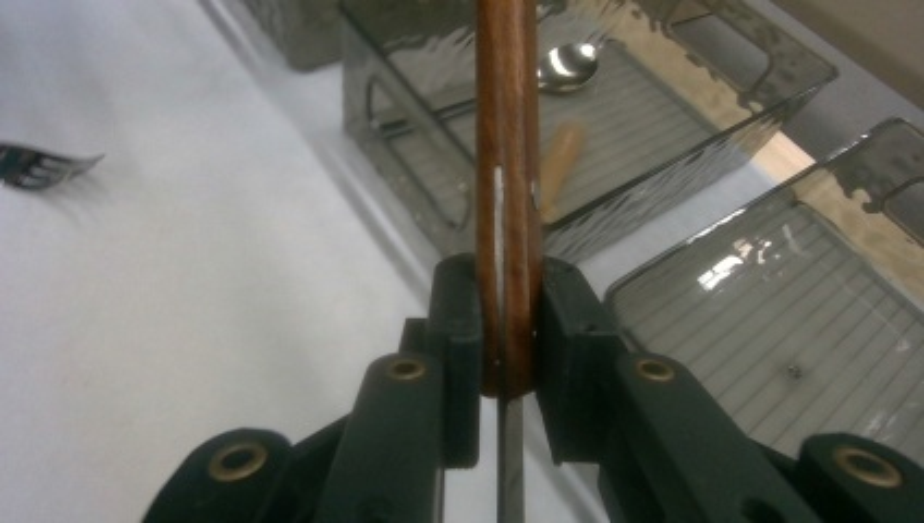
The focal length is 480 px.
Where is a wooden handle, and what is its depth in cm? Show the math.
Position in the image: (508, 232)
Edge pixels: (477, 199), (532, 198)
Apparent span = sqrt((532 - 477)^2 + (199 - 198)^2) = 55 px
Actual span ≈ 1.0 cm
Depth = focal length * actual span / apparent span = 480 * 1.0 / 55 = 8.7 cm
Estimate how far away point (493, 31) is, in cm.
9.0
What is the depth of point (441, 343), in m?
0.075
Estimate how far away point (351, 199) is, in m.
0.257
